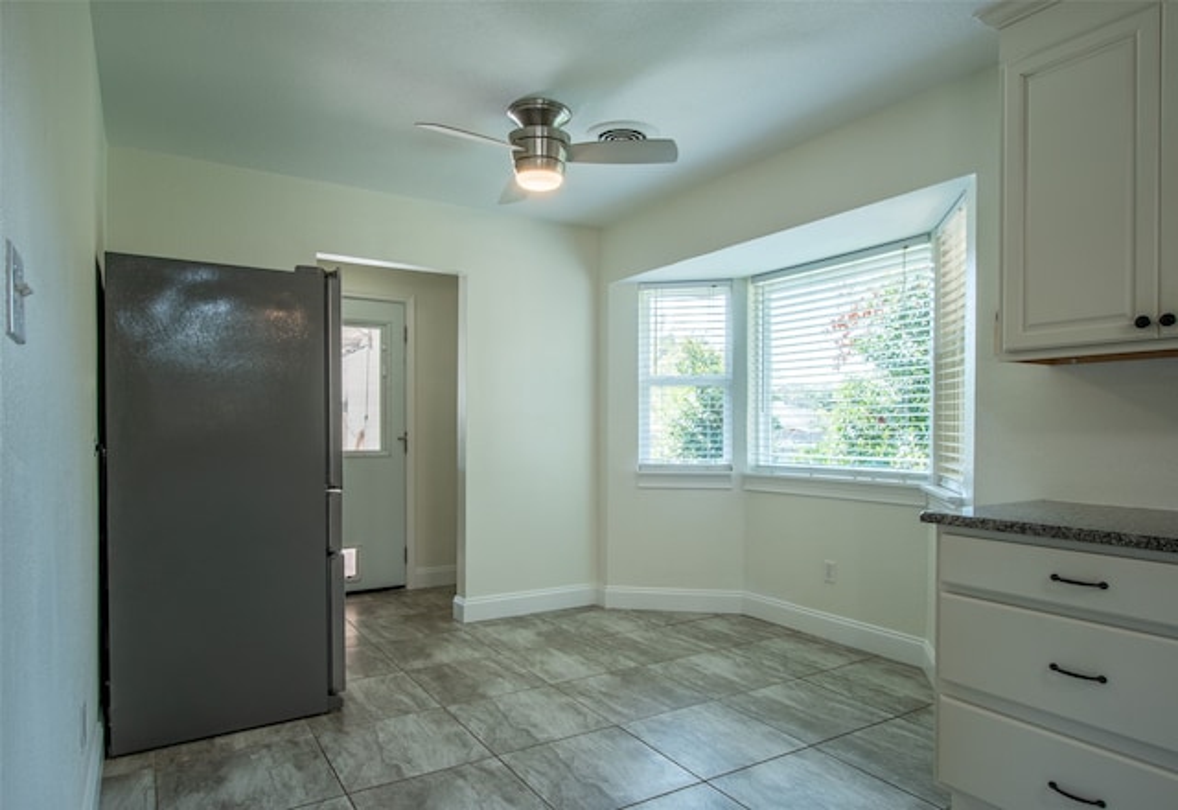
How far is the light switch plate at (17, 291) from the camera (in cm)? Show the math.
Edges: (16, 246), (16, 344)
Physical span ≈ 14.0 cm
Apparent span = 344 - 246 = 98 px
Focal length ≈ 700 px
Depth = focal length × physical span / apparent span = 700 × 14.0 / 98 = 100.0 cm
